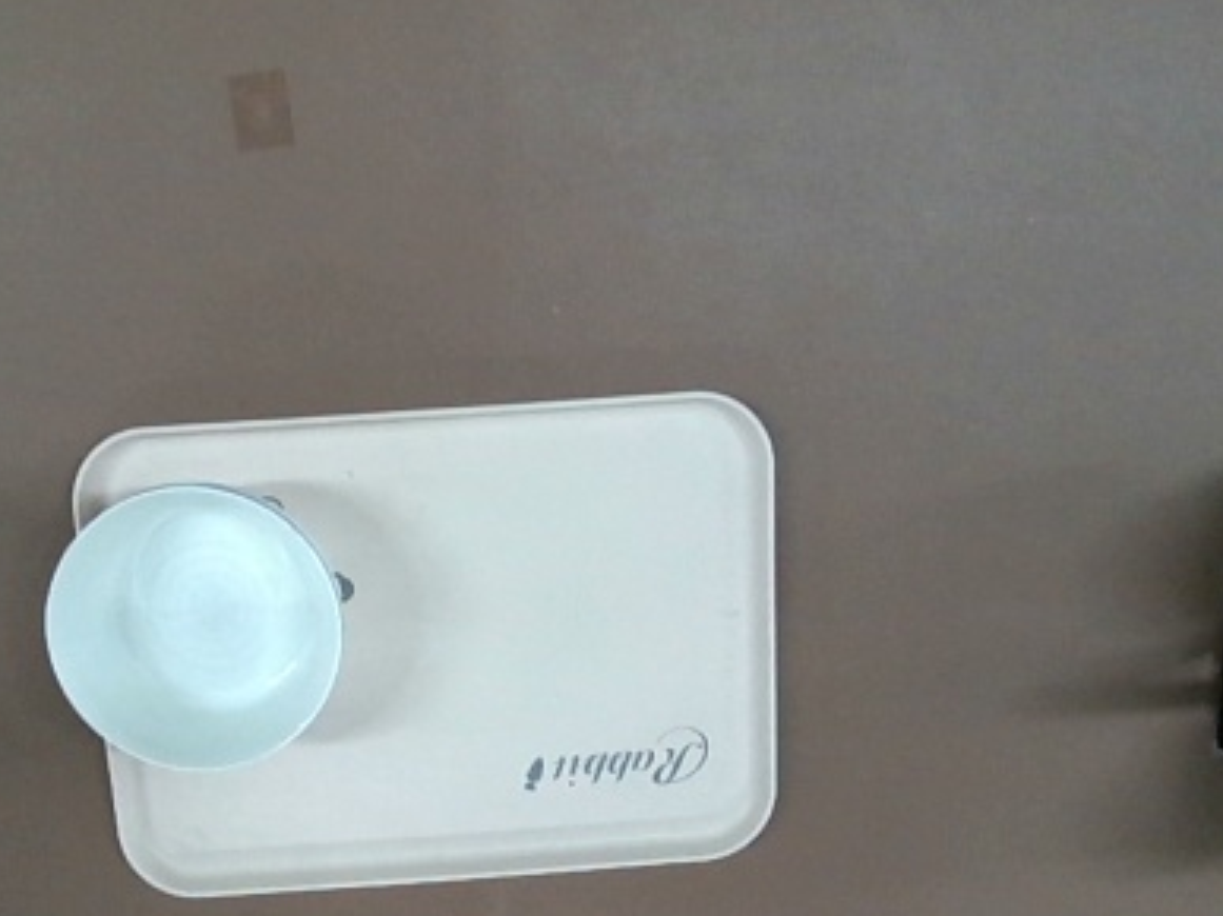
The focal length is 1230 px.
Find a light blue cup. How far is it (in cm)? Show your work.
Position in the image: (191, 595)
Edge pixels: (45, 626), (339, 626)
Span in the image = 339 - 45 = 294 px
Actual span ≈ 11.8 cm
Distance from the camera = focal length × actual span / span in the image = 1230 × 11.8 / 294 = 49.4 cm
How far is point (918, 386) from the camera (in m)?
0.54
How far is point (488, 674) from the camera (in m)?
0.56
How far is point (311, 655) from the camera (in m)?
0.52
